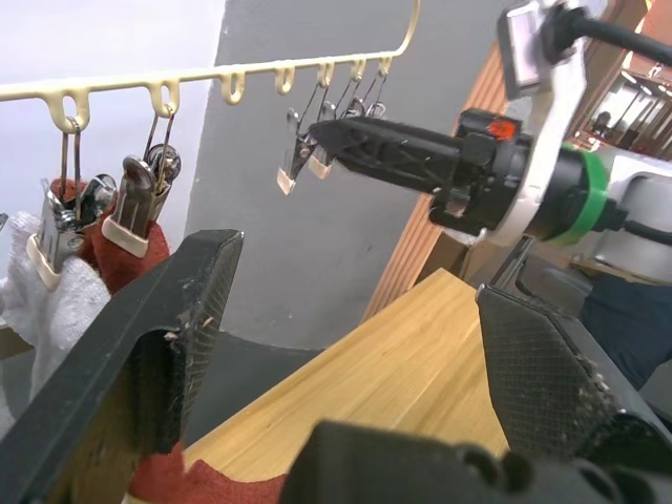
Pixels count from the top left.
From the lens, the spot at pixel (113,313) is about 6.4 cm away.
From the lens, the spot at pixel (179,293) is about 6.8 cm away.
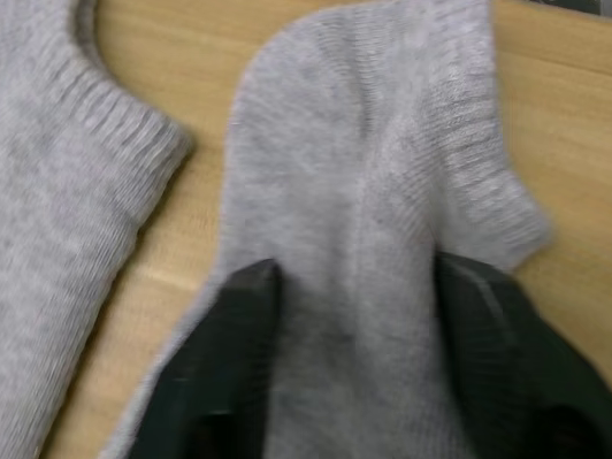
From the lens, the spot at pixel (245,46) is about 12.7 cm away.
From the lens, the spot at pixel (239,175) is about 10.2 cm away.
